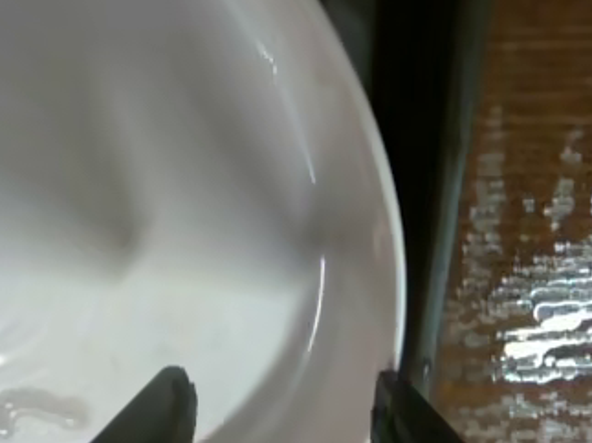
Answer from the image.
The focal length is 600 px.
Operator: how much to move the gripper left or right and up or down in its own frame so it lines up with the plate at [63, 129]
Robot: 0.037 meters left and 0.037 meters up.
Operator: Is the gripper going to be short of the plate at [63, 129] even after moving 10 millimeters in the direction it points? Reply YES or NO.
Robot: YES.
